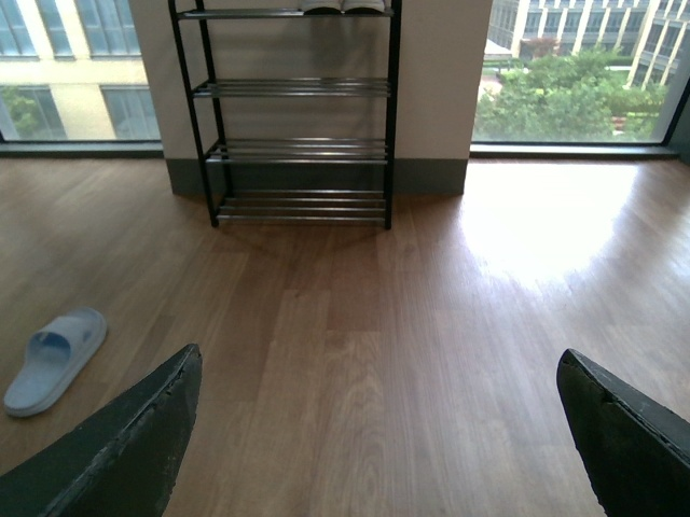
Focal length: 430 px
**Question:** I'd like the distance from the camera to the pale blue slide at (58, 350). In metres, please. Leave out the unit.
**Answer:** 0.775

